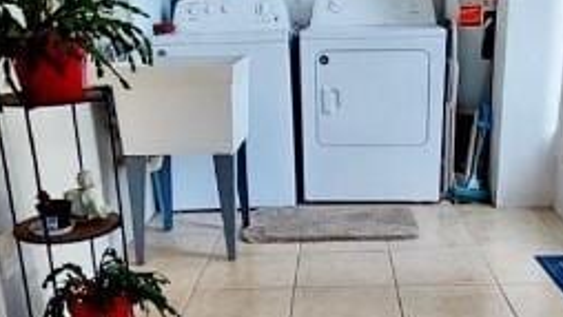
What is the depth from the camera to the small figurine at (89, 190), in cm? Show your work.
Opposite edges: (78, 169), (103, 218)
Actual size across the view ~ 15.8 cm
Size in the image = sqrt((103 - 78)**2 + (218 - 169)**2) = 55 px
Focal length ~ 720 px
Distance from the camera = focal length * actual size / size in the image = 720 * 15.8 / 55 = 206.8 cm
